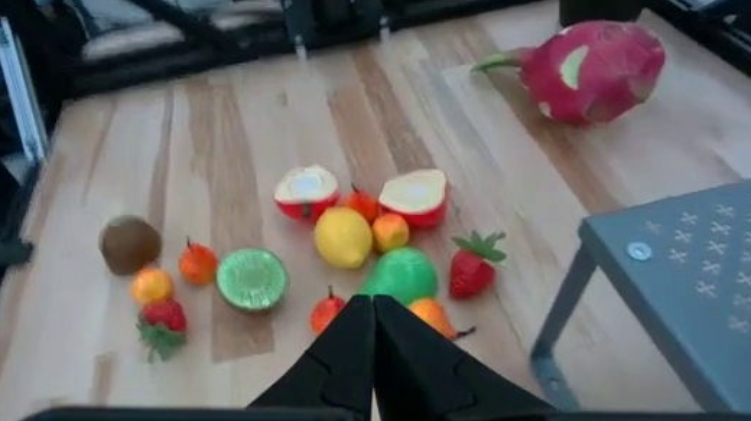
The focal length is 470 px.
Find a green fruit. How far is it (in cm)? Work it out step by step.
Pixel: (403, 276)
Edge pixels: (374, 267), (436, 284)
Size in pixels = sqrt((436 - 374)**2 + (284 - 267)**2) = 64 px
Actual size ~ 4.6 cm
Distance from the camera = focal length * actual size / size in pixels = 470 * 4.6 / 64 = 33.8 cm
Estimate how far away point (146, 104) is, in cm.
56.1
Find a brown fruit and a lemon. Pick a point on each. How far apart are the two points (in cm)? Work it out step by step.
Brown fruit: pixel (130, 238), depth ~ 38.5 cm
Lemon: pixel (343, 227), depth ~ 35.0 cm
Gap in the image plane ~ 17.3 cm
Depth gap = 38.5 - 35.0 = 3.5 cm
Total distance = sqrt(gap in the image plane**2 + depth gap**2) = sqrt(17.3**2 + 3.5**2) = 17.7 cm
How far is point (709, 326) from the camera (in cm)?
16.7
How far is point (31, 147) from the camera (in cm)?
51.5
